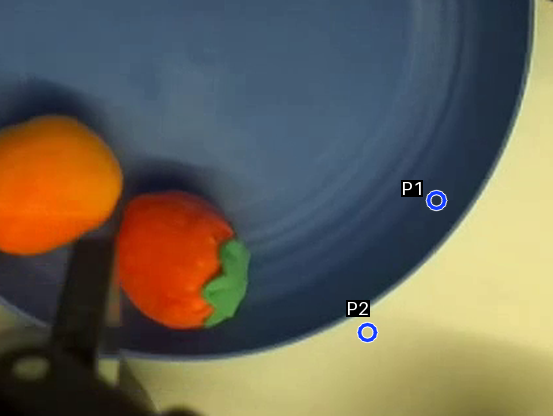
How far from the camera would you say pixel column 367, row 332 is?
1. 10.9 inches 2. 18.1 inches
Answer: 2.
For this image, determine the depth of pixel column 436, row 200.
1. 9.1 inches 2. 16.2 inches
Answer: 2.
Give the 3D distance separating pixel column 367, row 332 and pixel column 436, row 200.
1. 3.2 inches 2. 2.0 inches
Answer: 1.
